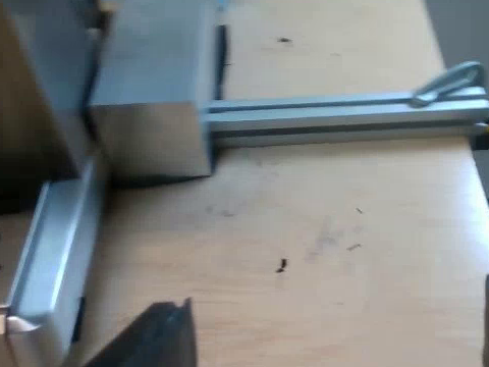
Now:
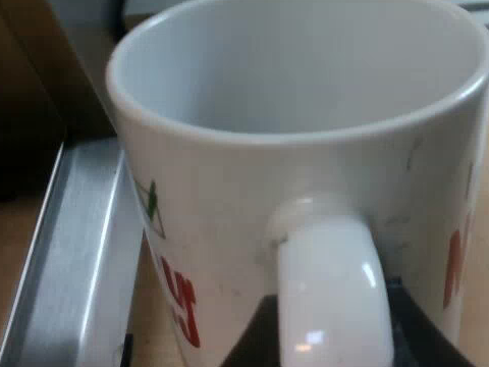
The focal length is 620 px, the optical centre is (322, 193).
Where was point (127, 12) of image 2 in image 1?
[92, 104]
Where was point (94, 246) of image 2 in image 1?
[66, 238]
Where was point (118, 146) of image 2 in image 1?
[82, 183]
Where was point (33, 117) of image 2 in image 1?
[31, 164]
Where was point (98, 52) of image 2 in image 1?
[73, 127]
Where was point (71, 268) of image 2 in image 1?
[53, 250]
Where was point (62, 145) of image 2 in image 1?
[48, 181]
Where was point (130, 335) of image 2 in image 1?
[84, 298]
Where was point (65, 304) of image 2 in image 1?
[49, 268]
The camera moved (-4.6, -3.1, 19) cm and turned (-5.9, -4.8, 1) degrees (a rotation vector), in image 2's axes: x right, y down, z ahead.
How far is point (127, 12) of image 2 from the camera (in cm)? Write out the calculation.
Same point in image 1: (92, 104)
Lens distortion: small
Corrected for the turn = (92, 104) rotated by (5.9, 4.8, -1) degrees = (144, 45)
Parallax in y = 45 − 12 = 33 px
Pixels from centre = 45 − 193 = -148 px
Depth = (focal length × move down − pixels from centre × move ahead) ÷ parallax = (620 × (-3.1) − (-148) × 19) ÷ 33 = (-1922 − (-2812)) ÷ 33 = 890 ÷ 33 = 27.0 cm
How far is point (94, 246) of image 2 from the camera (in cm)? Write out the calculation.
Same point in image 1: (66, 238)
Lens distortion: small
Corrected for the turn = (66, 238) rotated by (5.9, 4.8, -1) degrees = (126, 178)
Parallax in y = 178 − 246 = -68 px
Pixels from centre = 178 − 193 = -15 px
Depth = (focal length × move down − pixels from centre × move ahead) ÷ parallax = (620 × (-3.1) − (-15) × 19) ÷ (-68) = (-1922 − (-285)) ÷ (-68) = -1637 ÷ (-68) = 24.1 cm
